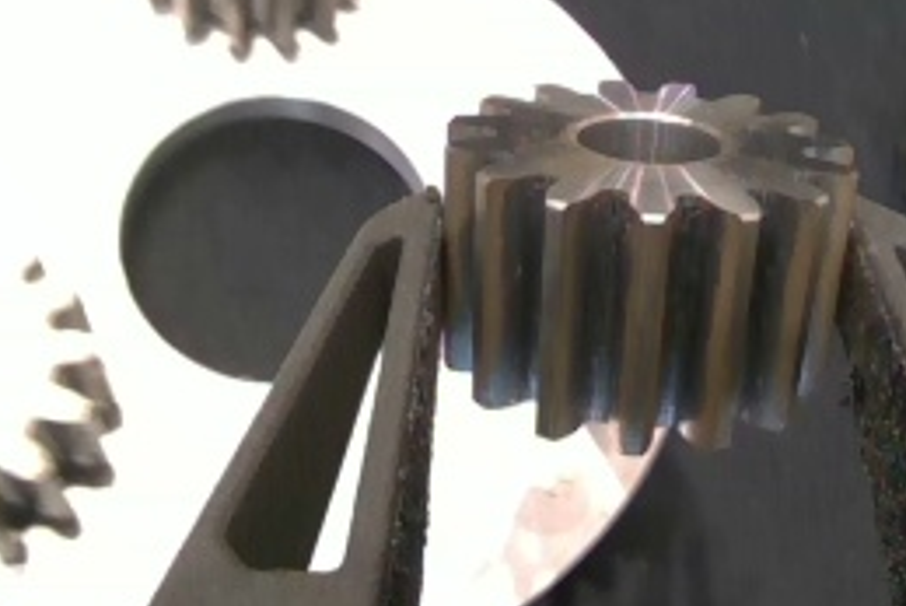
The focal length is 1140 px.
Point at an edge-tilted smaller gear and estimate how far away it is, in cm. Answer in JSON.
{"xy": [648, 201], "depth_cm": 10.6}
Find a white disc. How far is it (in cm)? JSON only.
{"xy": [33, 89], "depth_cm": 17.9}
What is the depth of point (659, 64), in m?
0.220
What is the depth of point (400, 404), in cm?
9.0
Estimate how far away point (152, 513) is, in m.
0.156
